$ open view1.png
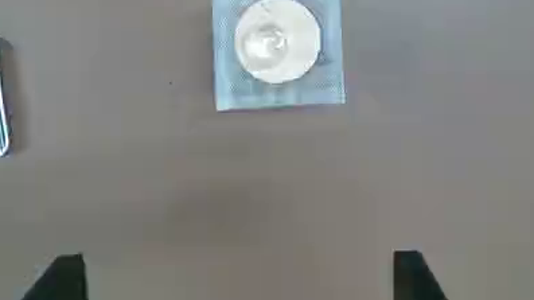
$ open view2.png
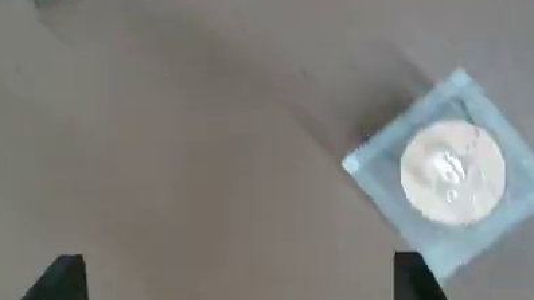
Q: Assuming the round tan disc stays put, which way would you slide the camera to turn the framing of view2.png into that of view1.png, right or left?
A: Right.
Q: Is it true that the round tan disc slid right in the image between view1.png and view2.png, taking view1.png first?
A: Yes.
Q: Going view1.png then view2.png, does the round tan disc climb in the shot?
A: No.
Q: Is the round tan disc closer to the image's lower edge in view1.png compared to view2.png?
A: No.
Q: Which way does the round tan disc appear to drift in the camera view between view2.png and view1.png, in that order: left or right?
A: Left.
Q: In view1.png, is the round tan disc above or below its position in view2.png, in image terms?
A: Above.
